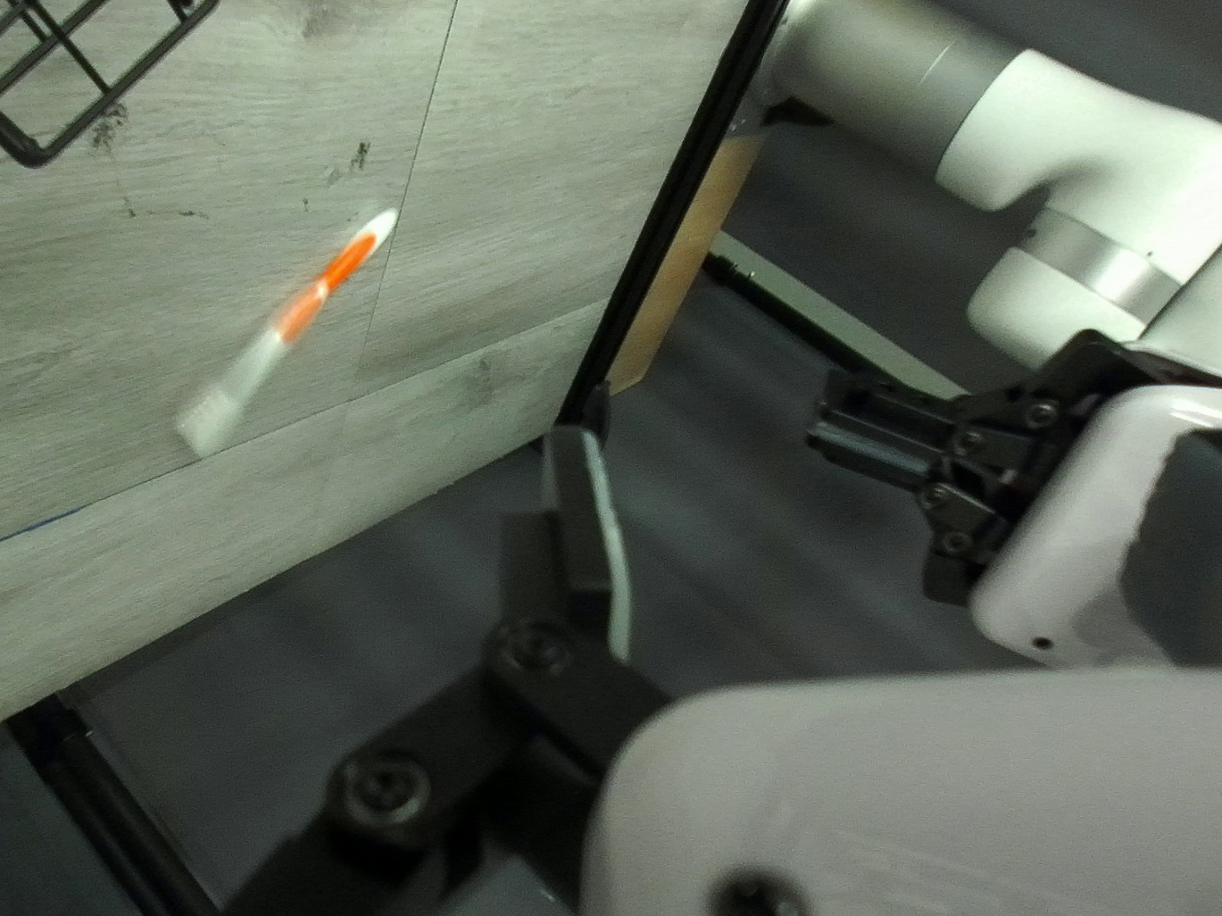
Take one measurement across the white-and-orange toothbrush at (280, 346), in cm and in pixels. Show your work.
True size ≈ 16.1 cm
Edge pixels: (188, 444), (394, 226)
Size in the image = √((394 − 188)² + (444 − 226)²) = 300 px
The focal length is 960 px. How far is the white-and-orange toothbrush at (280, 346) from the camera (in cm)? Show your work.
Depth = focal length × true size / size in the image = 960 × 16.1 / 300 = 51.5 cm
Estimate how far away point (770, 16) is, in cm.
65.8
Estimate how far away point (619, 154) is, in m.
0.657
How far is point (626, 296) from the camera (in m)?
0.806
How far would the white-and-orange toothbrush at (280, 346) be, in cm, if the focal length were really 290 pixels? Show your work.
Depth = focal length × true size / size in the image = 290 × 16.1 / 300 = 15.6 cm
